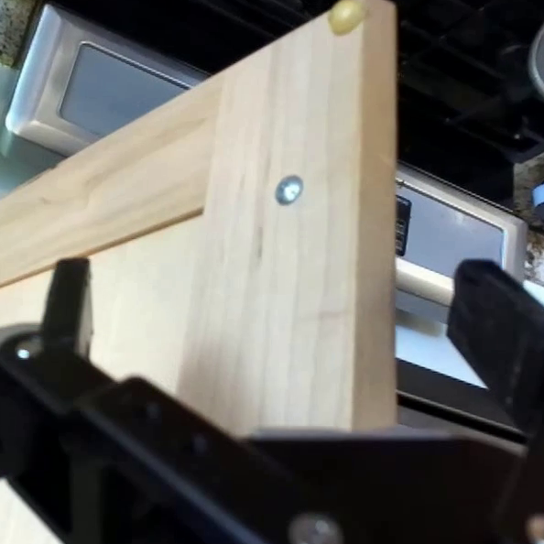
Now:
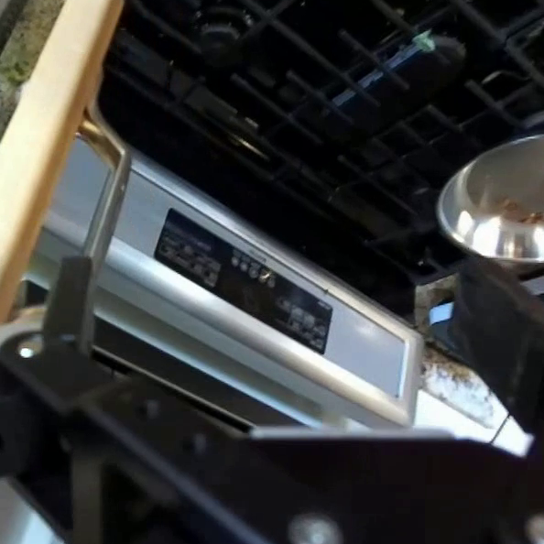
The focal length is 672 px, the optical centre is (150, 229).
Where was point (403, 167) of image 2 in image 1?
[483, 22]
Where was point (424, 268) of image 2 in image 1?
[522, 142]
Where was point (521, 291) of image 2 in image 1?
on the gripper
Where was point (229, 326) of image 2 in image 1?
hidden
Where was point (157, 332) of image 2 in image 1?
hidden
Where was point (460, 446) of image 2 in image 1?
on the gripper
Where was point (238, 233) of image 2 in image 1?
hidden
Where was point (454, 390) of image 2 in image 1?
out of view
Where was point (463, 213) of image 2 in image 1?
out of view
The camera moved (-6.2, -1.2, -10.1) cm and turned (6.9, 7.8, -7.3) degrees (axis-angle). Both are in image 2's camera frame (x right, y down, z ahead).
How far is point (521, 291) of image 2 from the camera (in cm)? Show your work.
In image 1: it moves with the camera, so can't triangulate
Depth by eye ≈ 14.0 cm
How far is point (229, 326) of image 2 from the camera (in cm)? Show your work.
In image 1: hidden, so can't triangulate
Depth by eye ≈ 93.1 cm
